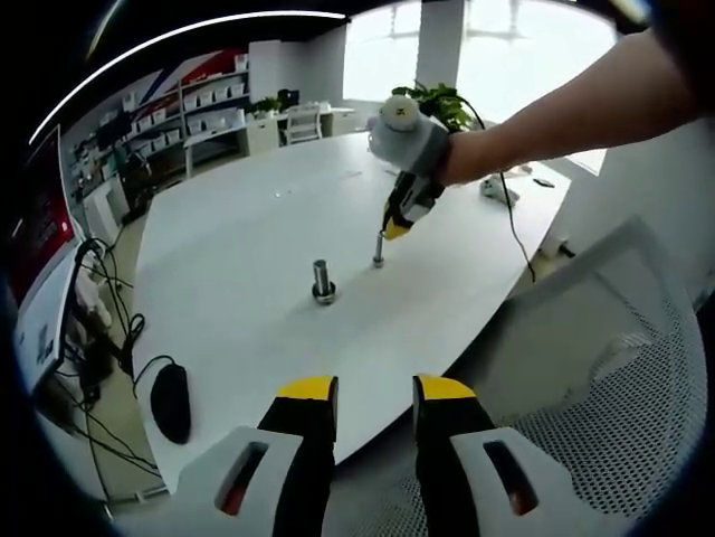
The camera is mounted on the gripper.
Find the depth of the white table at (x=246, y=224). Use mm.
510 mm

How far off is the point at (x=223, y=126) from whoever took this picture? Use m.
2.510 m

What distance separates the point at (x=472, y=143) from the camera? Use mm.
214 mm

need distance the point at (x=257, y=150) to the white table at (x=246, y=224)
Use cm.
312.7 cm

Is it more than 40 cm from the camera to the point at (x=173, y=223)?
yep

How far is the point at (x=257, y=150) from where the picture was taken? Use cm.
282.5 cm

